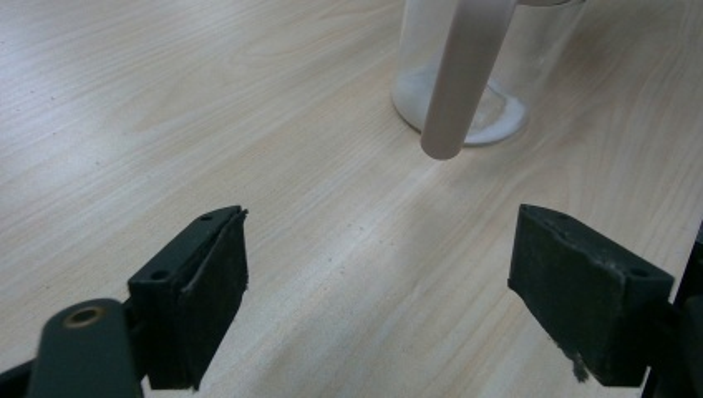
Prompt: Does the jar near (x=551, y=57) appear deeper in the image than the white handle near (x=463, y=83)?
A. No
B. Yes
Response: B.

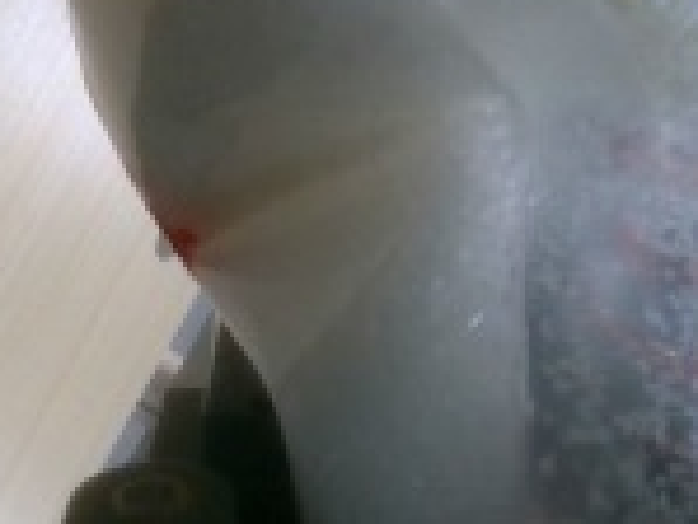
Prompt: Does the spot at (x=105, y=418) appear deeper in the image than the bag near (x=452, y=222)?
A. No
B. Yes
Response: B.

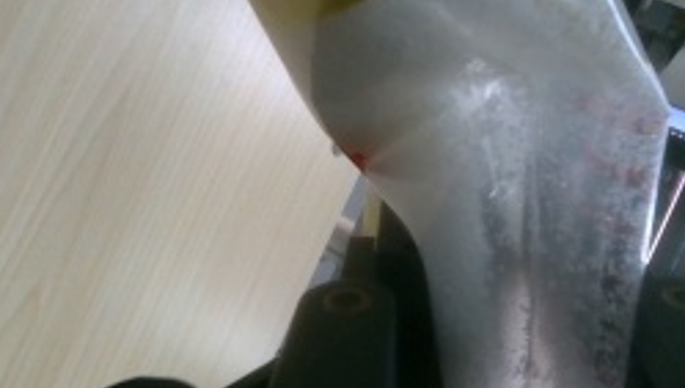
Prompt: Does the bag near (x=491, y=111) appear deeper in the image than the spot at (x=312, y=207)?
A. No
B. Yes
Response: A.

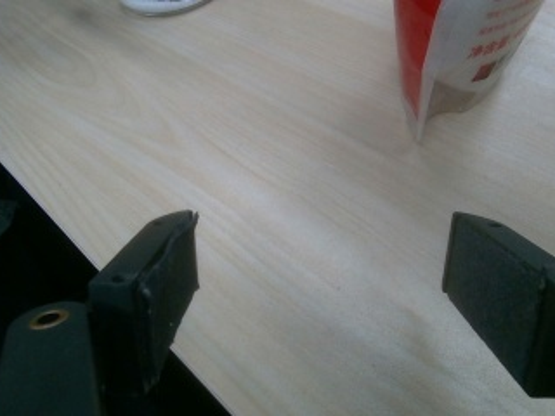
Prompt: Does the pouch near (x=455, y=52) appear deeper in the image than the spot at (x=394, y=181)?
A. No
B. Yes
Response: A.

